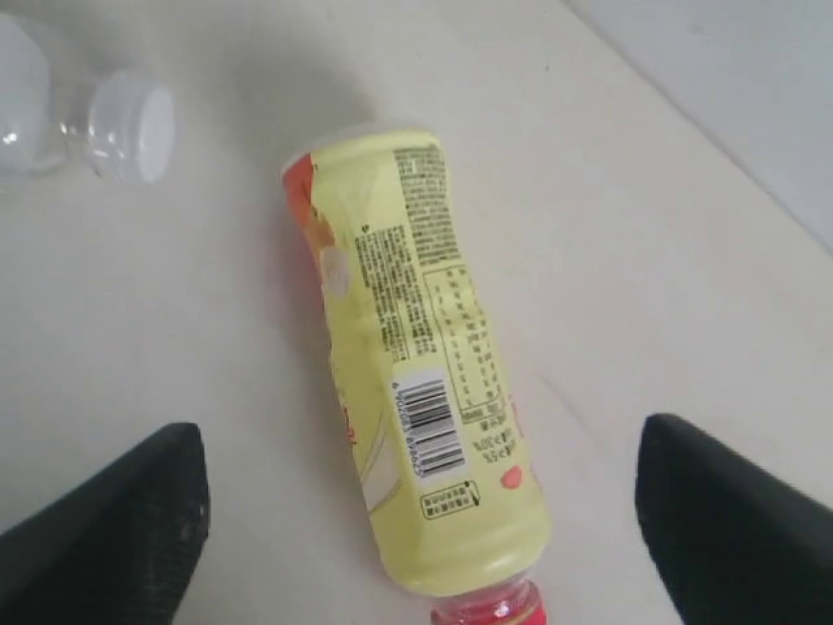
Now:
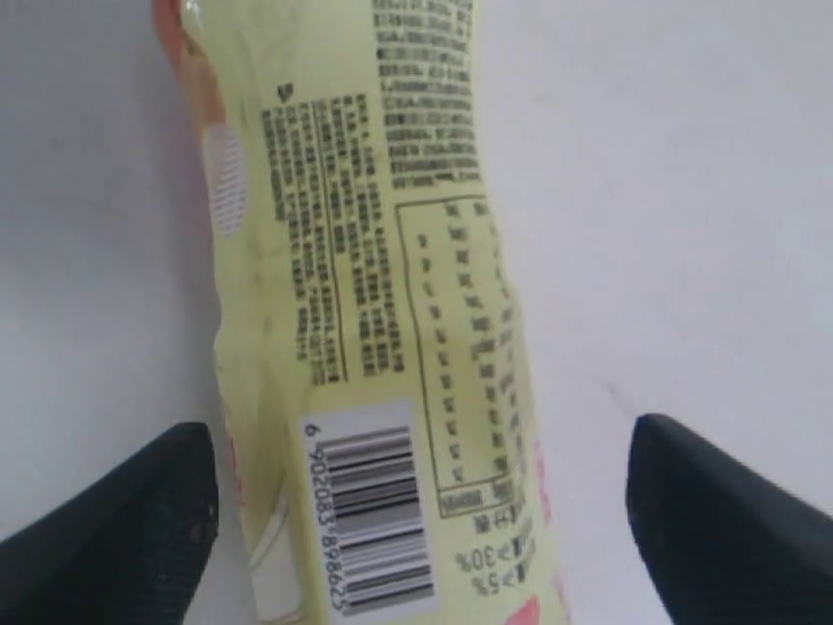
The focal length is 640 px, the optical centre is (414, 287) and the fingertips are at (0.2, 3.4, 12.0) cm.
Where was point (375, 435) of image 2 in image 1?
[426, 385]
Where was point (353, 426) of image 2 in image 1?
[415, 381]
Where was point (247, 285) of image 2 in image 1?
[351, 321]
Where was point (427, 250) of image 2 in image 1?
[440, 293]
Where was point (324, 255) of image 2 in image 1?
[391, 301]
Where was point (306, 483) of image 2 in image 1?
[395, 412]
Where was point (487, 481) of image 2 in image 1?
[484, 403]
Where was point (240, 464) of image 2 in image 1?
[351, 419]
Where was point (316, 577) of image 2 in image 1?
[405, 459]
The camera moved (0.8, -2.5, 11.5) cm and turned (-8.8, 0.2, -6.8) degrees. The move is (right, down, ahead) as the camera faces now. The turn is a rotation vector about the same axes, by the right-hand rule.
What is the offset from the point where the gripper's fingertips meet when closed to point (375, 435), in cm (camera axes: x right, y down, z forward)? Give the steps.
Same point in image 1: (426, 385)
Lens distortion: small
Without the rotation = (426, 385) rotated by (8.8, -0.2, 6.8) degrees = (418, 287)
Shift in y = 287 - 435 = -148 px
Pixels from centre = 287 - 287 = 0 px
Depth = (focal length * move down - pixels from centre * move ahead) / shift = (640 * (-2.5) - 0 * 11.5) / (-148) = (-1600 - 0) / (-148) = -1600 / (-148) = 10.8 cm
Right of the camera = (x - centre x) * depth / focal length = (375 - 414) * 10.8 / 640 = -0.7 cm
Down from the camera = (y - centre y) * depth / focal length = (435 - 287) * 10.8 / 640 = 2.5 cm
Offset = (right, down, depth) - fingertips = (-0.7, 2.5, 10.8) - (0.2, 3.4, 12.0) = (-0.9, -0.9, -1.2) cm
Would closing now pinch that exact spot? maybe
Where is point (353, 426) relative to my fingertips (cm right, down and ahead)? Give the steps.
Same point in image 1: (415, 381)
Lens distortion: small
Without the rotation = (415, 381) rotated by (8.8, -0.2, 6.8) degrees = (408, 282)
Shift in y = 282 - 426 = -144 px
Pixels from centre = 282 - 287 = -5 px
Depth = (focal length * move down - pixels from centre * move ahead) / shift = (640 * (-2.5) - (-5) * 11.5) / (-144) = (-1600 - (-57.5)) / (-144) = -1542.5 / (-144) = 10.7 cm
Right of the camera = (x - centre x) * depth / focal length = (353 - 414) * 10.7 / 640 = -1.0 cm
Down from the camera = (y - centre y) * depth / focal length = (426 - 287) * 10.7 / 640 = 2.3 cm
Offset = (right, down, depth) - fingertips = (-1.0, 2.3, 10.7) - (0.2, 3.4, 12.0) = (-1.2, -1.1, -1.3) cm
Would closing now pinch that exact spot? maybe
